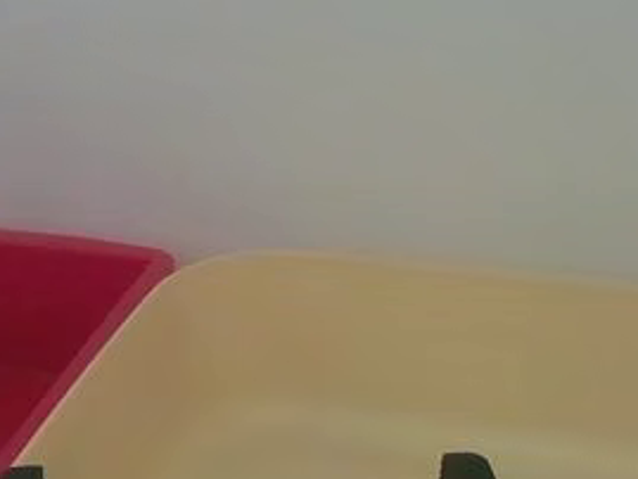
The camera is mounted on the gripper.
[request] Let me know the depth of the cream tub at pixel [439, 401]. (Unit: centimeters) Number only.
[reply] 39
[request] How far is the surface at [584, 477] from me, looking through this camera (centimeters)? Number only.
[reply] 36
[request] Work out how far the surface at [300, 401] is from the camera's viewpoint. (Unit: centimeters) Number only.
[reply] 39
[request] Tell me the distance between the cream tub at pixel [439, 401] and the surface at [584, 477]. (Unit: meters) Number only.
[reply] 0.06
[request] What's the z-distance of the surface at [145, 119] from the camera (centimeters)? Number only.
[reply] 41
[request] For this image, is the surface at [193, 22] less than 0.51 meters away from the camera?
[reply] yes
